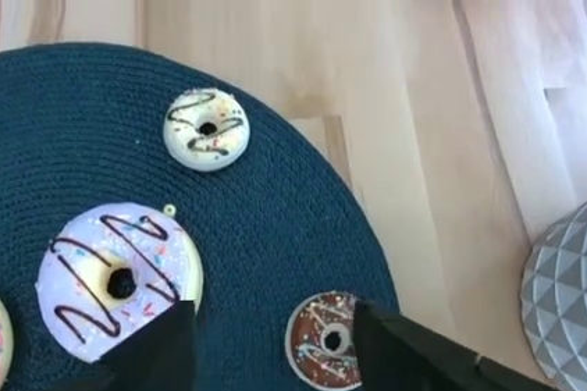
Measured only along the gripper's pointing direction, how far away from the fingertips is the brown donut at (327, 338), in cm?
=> 10 cm
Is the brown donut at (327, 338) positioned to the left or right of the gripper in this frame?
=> Right
